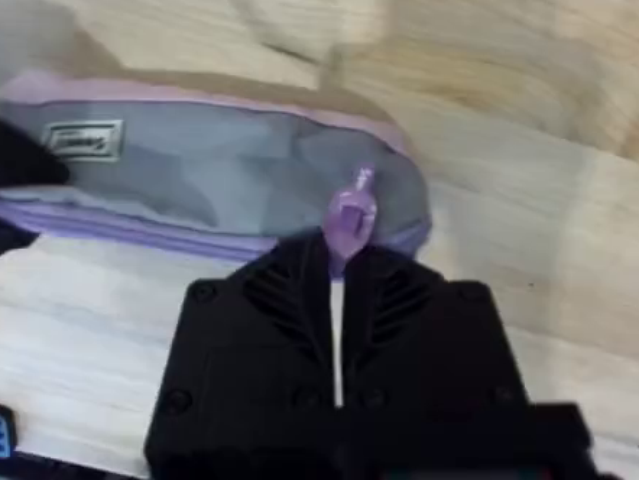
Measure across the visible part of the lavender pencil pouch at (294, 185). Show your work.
True span: about 17.2 cm
Opposite edges: (52, 152), (427, 204)
Span in pixels = sqrt((427 - 52)^2 + (204 - 152)^2) = 379 px
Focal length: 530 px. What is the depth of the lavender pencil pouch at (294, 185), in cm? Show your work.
Depth = focal length * true span / span in pixels = 530 * 17.2 / 379 = 24.1 cm
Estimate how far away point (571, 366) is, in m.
0.38
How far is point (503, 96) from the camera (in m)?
0.27
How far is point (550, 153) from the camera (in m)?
0.29
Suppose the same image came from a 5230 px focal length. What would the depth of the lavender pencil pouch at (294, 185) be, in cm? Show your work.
Depth = focal length * true span / span in pixels = 5230 * 17.2 / 379 = 237.4 cm
